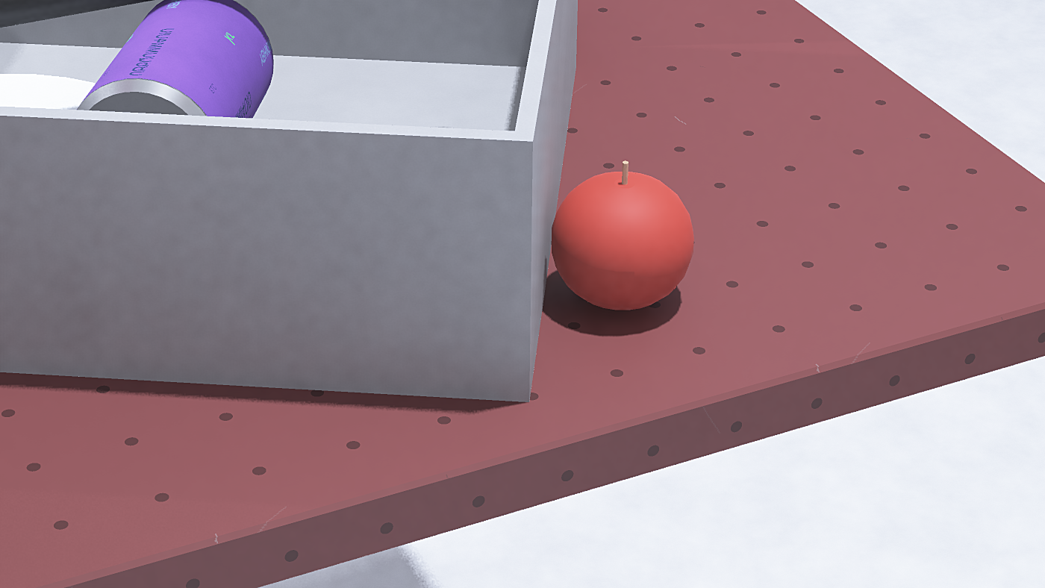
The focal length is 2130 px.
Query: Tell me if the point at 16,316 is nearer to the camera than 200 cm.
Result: yes
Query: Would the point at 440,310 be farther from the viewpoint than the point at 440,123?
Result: no
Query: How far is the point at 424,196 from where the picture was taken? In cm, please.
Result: 81.5
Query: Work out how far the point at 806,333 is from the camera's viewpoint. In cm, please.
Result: 90.8
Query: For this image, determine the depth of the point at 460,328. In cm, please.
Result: 84.7
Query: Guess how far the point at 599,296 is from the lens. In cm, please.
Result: 90.0
